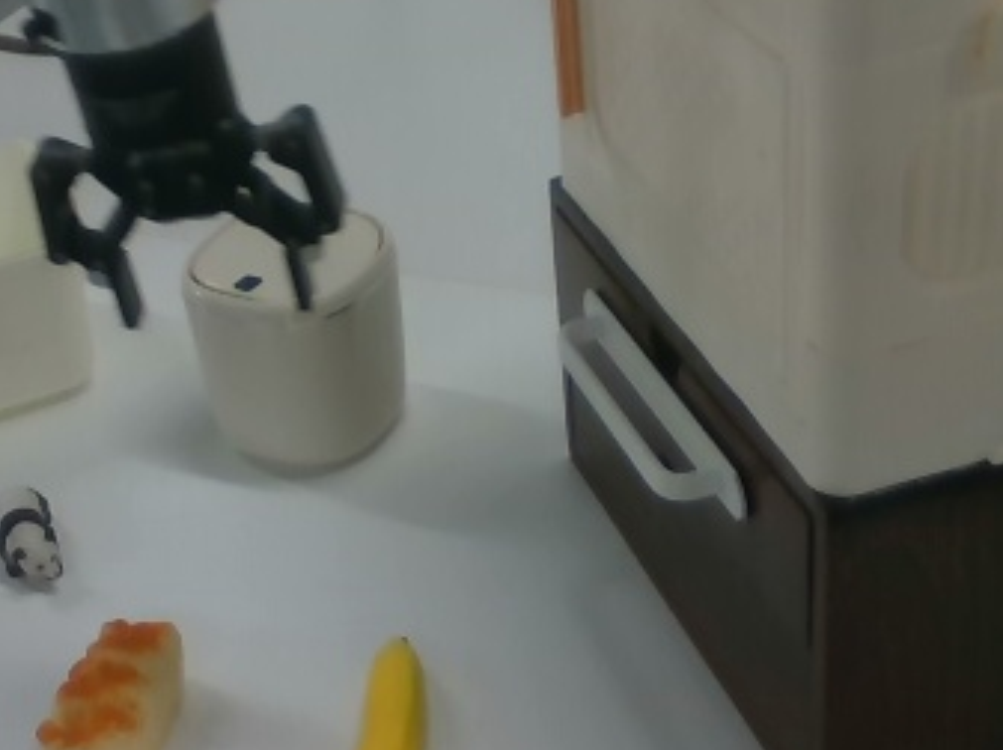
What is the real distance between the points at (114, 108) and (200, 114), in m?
0.039
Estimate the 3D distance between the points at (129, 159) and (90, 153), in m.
0.020
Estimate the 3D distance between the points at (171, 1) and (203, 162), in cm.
9.5
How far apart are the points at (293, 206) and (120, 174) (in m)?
0.086
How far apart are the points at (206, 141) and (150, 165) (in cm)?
3.1
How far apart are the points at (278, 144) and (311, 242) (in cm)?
5.5
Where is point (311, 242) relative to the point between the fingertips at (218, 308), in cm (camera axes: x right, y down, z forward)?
4.7, -3.1, -3.9
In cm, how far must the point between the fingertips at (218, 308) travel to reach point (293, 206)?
7.0
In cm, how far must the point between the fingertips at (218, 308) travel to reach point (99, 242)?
7.2
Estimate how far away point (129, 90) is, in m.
0.807
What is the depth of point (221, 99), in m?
0.831
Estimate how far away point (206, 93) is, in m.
0.821
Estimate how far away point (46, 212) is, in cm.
88.2
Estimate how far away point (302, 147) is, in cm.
84.3
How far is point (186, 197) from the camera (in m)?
0.868
